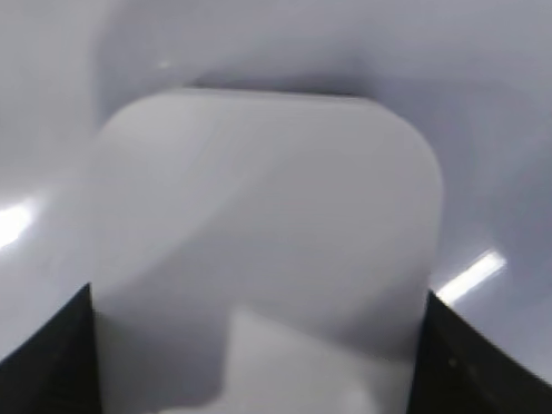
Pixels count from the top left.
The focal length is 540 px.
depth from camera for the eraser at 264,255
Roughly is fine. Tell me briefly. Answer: Around 99 mm.
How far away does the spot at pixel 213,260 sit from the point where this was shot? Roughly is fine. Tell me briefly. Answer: Close to 100 mm.
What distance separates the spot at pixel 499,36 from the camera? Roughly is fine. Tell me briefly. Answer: It's about 111 mm away.
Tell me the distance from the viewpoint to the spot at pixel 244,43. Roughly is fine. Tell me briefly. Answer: 110 mm or so.
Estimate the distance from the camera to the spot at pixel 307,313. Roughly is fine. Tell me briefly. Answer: The spot at pixel 307,313 sits about 103 mm away.
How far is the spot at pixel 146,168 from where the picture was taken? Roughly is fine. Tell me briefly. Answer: The depth is 95 mm.
